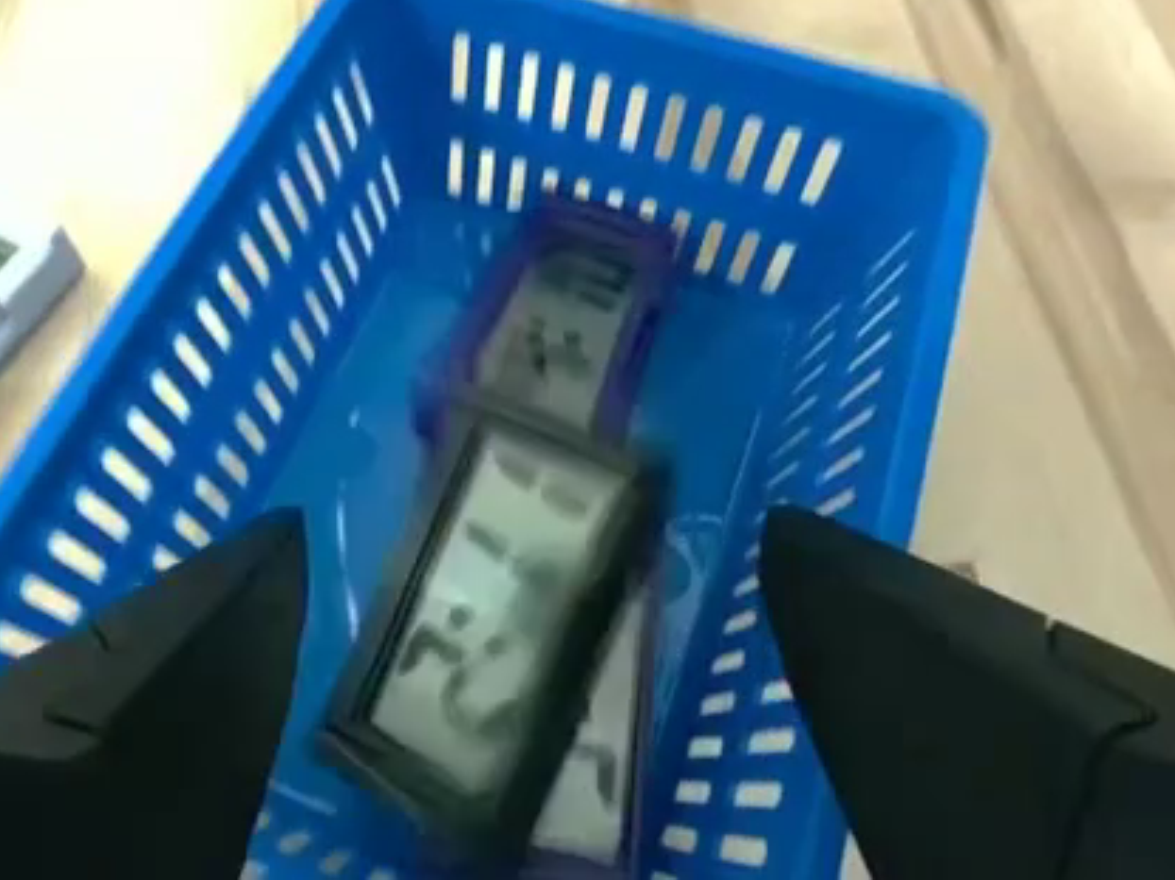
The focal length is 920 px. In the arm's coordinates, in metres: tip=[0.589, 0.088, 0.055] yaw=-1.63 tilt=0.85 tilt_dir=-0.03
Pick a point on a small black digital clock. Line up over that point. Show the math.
Small black digital clock: pixel (494, 604)
Spot straight below the gripper: (535, 615)
Gap right in the image ≈ -0.006 m
Gap up in the image ≈ 0.002 m
Image right, in the arm's axes = (cos(yaw), sin(yaw)) = (cos(-1.63), sin(-1.63)) = (-0.059, -0.998)
Image up, in the arm's axes = (-sin(yaw), cos(yaw)) = (0.998, -0.059)
Move = gap right · image right + gap up · image up = -0.006 · (-0.059, -0.998) + 0.002 · (0.998, -0.059) = (0.002, 0.006) m
Target = tip + move = (0.589, 0.088) + (0.002, 0.006) = (0.591, 0.094) m
Distance to move = √(0.002² + 0.006²) = 0.006 m
Lined up to begin with (within 0.02 m)? 0.006 < 0.02, so yes
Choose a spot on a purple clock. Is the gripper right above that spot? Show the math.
Purple clock: pixel (562, 329)
Spot straight below the gripper: (535, 615)
Gap right in the image ≈ 0.008 m
Gap up in the image ≈ 0.059 m
Image right, in the arm's axes = (cos(yaw), sin(yaw)) = (cos(-1.63), sin(-1.63)) = (-0.059, -0.998)
Image up, in the arm's axes = (-sin(yaw), cos(yaw)) = (0.998, -0.059)
Move = gap right · image right + gap up · image up = 0.008 · (-0.059, -0.998) + 0.059 · (0.998, -0.059) = (0.058, -0.011) m
Target = tip + move = (0.589, 0.088) + (0.058, -0.011) = (0.647, 0.077) m
Distance to move = √(0.058² + (-0.011)²) = 0.059 m
Lined up (within 0.02 m)? 0.059 ≥ 0.02, so no
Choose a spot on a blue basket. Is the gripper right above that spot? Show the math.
Blue basket: pixel (256, 400)
Spot straight below the gripper: (535, 615)
Gap right in the image ≈ -0.050 m
Gap up in the image ≈ 0.043 m
Image right, in the arm's axes = (cos(yaw), sin(yaw)) = (cos(-1.63), sin(-1.63)) = (-0.059, -0.998)
Image up, in the arm's axes = (-sin(yaw), cos(yaw)) = (0.998, -0.059)
Move = gap right · image right + gap up · image up = -0.050 · (-0.059, -0.998) + 0.043 · (0.998, -0.059) = (0.046, 0.047) m
Target = tip + move = (0.589, 0.088) + (0.046, 0.047) = (0.635, 0.135) m
Distance to move = √(0.046² + 0.047²) = 0.066 m
Lined up (within 0.02 m)? 0.066 ≥ 0.02, so no
